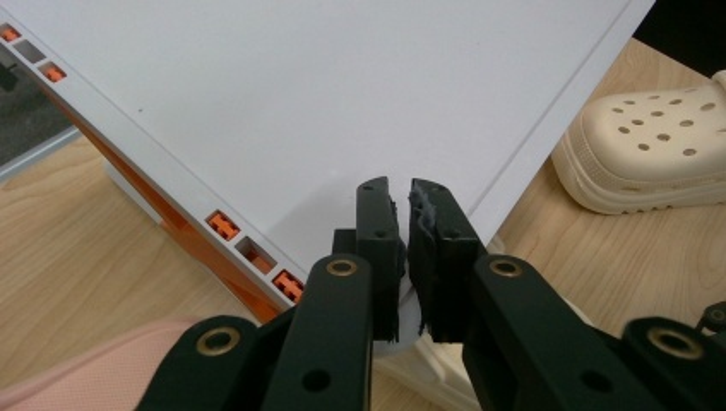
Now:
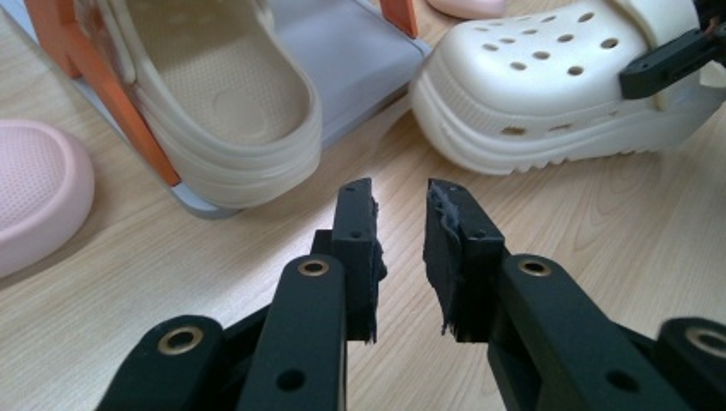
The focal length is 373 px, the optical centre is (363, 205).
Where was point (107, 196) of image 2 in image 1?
hidden
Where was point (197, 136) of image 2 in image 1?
hidden
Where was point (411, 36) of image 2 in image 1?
hidden
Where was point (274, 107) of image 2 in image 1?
hidden
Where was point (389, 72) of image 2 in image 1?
hidden
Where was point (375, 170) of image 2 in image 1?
hidden
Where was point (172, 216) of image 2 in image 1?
hidden
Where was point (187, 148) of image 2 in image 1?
hidden
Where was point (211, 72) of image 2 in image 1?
hidden
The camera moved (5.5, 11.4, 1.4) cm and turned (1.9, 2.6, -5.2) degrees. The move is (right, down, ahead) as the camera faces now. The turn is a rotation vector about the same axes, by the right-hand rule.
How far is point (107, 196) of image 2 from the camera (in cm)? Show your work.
Same point in image 1: hidden, so can't triangulate
Estimated depth ≈ 22.0 cm
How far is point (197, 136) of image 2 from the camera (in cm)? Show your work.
Same point in image 1: hidden, so can't triangulate
Estimated depth ≈ 17.7 cm
